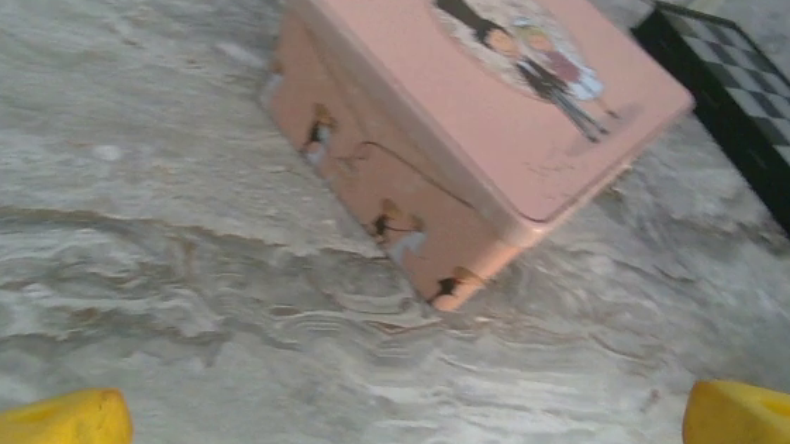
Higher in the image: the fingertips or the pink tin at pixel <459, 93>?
In the image, the pink tin at pixel <459, 93> appears higher than the fingertips.

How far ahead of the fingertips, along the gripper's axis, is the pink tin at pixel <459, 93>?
19.7 cm more.

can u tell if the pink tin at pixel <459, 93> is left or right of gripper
Going by the photo, right.

